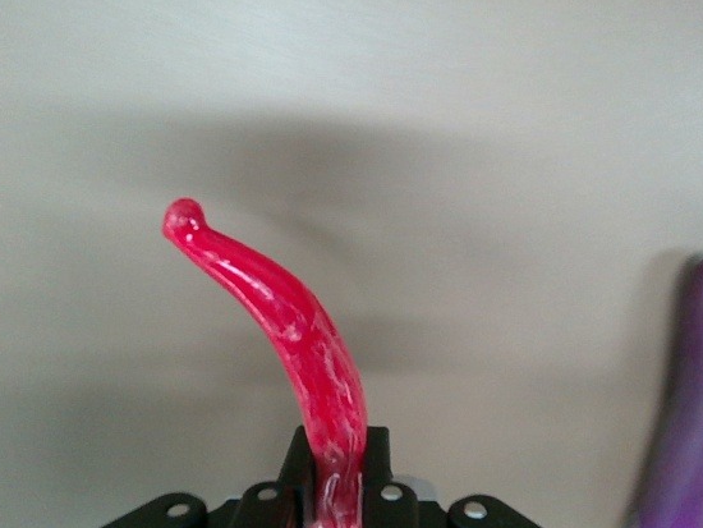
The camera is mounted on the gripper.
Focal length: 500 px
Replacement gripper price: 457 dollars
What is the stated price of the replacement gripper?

457 dollars

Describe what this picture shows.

A shiny, curved red object resembling a chili pepper stands between the black jaws of a gripper, over a plain greyish surface with soft shadows, with part of a purple object at the right edge.

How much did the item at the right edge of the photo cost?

The photo can't show what it cost, so I can't tell.

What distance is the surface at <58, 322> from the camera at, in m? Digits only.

0.232

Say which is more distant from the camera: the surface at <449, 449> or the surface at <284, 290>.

surface at <449, 449>

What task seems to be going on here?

A gripper seems to be picking up or holding a curved red object that looks like a chili pepper.

